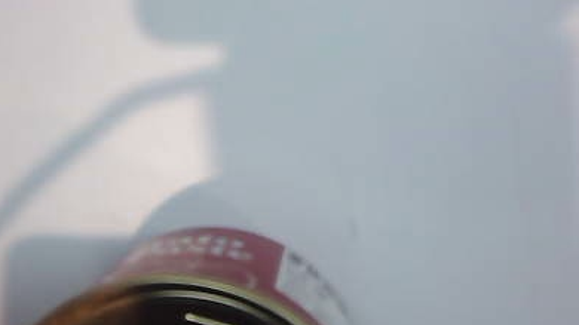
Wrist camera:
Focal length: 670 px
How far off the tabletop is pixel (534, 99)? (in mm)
around 0 mm
